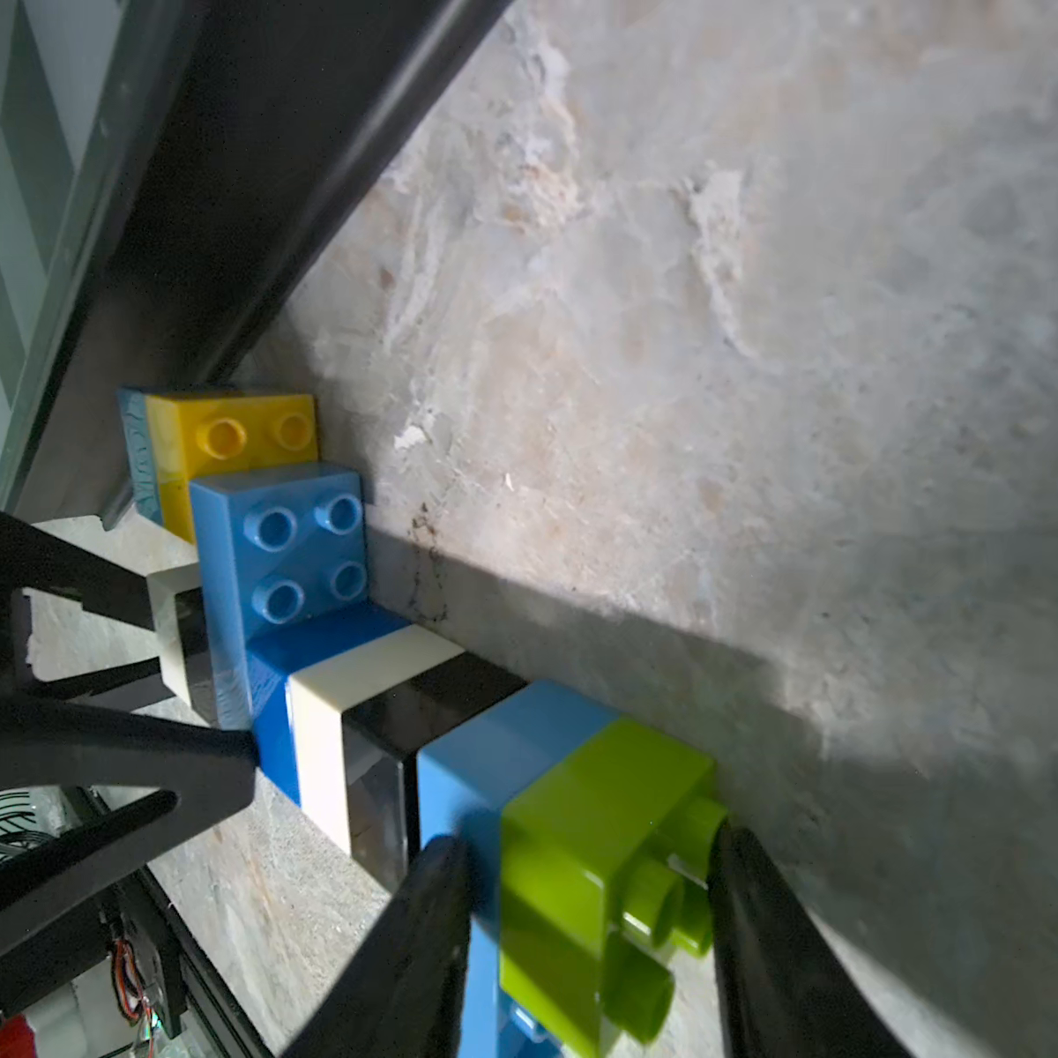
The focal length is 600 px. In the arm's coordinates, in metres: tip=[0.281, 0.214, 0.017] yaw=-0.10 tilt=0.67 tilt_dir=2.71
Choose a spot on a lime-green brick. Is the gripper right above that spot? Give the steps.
Lime-green brick: at (569, 879)
Where the gripper would land: (582, 861)
Error right in the image: about 0.003 m
Error up in the image: about 0.005 m, after correcting for the viewing angle (in raw pixels, the point is below the landing spot)
Image right, in the arm's axes = (cos(yaw), sin(yaw)) = (cos(-0.10), sin(-0.10)) = (0.995, -0.100)
Image up, in the arm's axes = (-sin(yaw), cos(yaw)) = (0.100, 0.995)
Move = error right * image right + error up * image up = 0.003 * (0.995, -0.100) + 0.005 * (0.100, 0.995) = (0.003, 0.005) m
Goal = tip + move = (0.281, 0.214) + (0.003, 0.005) = (0.284, 0.219) m
Distance to move = sqrt(0.003^2 + 0.005^2) = 0.006 m
Lined up (within 0.02 m)? 0.006 < 0.02, so yes
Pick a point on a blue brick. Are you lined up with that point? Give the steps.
Blue brick: at (134, 451)
Where the gripper would land: (582, 861)
Error right in the image: about -0.144 m
Error up in the image: about 0.049 m
Image right, in the arm's axes = (cos(yaw), sin(yaw)) = (cos(-0.10), sin(-0.10)) = (0.995, -0.100)
Image up, in the arm's axes = (-sin(yaw), cos(yaw)) = (0.100, 0.995)
Move = error right * image right + error up * image up = -0.144 * (0.995, -0.100) + 0.049 * (0.100, 0.995) = (-0.138, 0.063) m
Goal = tip + move = (0.281, 0.214) + (-0.138, 0.063) = (0.143, 0.277) m
Distance to move = sqrt((-0.138)^2 + 0.063^2) = 0.152 m
Lined up (within 0.02 m)? 0.152 >= 0.02, so no
